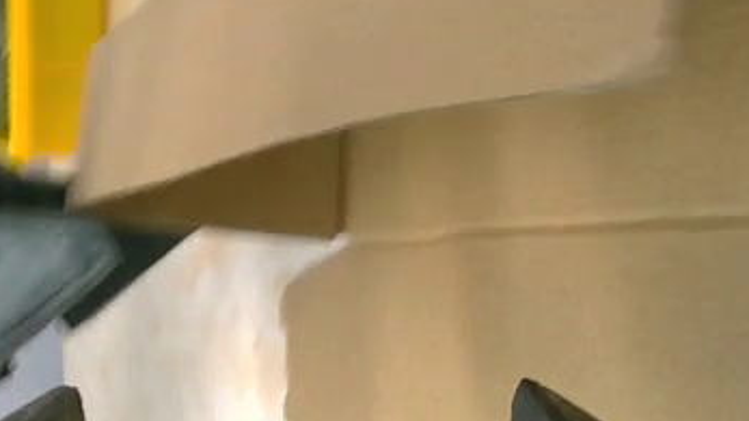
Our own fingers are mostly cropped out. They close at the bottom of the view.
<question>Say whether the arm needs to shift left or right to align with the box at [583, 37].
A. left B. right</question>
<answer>B</answer>
